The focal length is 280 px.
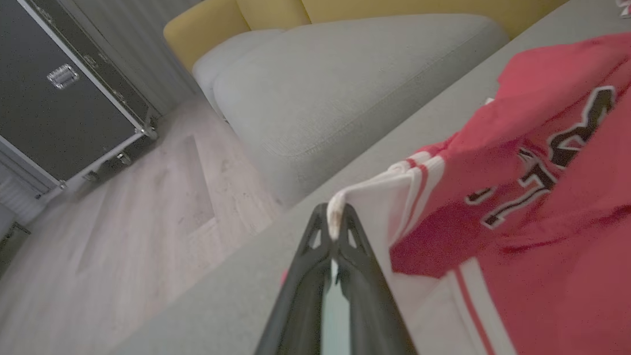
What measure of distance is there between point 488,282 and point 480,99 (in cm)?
23.2

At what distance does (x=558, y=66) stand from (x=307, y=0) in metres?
1.341

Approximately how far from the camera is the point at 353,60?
0.611 m

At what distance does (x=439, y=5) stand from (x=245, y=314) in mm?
819

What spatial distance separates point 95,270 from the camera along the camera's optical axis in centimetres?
122.9

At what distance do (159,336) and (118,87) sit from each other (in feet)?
8.480

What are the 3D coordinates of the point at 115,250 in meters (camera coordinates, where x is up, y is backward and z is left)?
(-0.331, -1.291, 0.909)

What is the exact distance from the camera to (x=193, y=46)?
2.305 meters

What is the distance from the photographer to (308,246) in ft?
0.283

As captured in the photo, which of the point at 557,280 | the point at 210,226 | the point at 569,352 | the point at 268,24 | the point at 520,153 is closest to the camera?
the point at 569,352

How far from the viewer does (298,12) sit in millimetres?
1442

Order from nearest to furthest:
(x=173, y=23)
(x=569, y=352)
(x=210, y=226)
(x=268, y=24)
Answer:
(x=569, y=352)
(x=210, y=226)
(x=268, y=24)
(x=173, y=23)

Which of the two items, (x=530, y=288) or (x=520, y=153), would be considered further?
(x=520, y=153)

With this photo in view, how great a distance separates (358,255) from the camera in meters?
0.078

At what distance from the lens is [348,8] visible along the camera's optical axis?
1071 millimetres

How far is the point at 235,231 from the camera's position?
0.987 m

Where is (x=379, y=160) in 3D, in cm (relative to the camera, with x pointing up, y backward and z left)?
(1.9, -31.2, -7.1)

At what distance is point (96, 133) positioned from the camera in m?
2.035

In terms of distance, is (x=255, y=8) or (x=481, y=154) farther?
(x=255, y=8)

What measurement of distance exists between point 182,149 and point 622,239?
2101 mm

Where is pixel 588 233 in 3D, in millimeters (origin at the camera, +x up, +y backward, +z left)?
(-30, -137, -147)

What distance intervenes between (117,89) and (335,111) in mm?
2412
